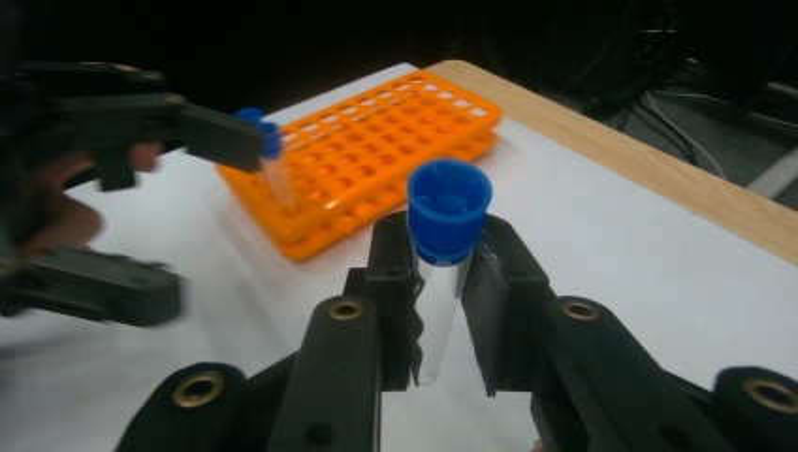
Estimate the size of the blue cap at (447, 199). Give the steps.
Actual span ≈ 2.1 cm
Endpoints: (435, 261), (455, 160)
Apparent span = sqrt((455 - 435)^2 + (261 - 160)^2) = 103 px
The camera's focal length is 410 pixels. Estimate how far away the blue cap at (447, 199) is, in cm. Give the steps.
Distance from the camera = focal length * actual span / apparent span = 410 * 2.1 / 103 = 8.4 cm
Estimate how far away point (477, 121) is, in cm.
37.5
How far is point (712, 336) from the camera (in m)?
0.27
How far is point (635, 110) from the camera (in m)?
1.61
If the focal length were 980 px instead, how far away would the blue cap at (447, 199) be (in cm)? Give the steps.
Distance from the camera = focal length * actual span / apparent span = 980 * 2.1 / 103 = 20.0 cm
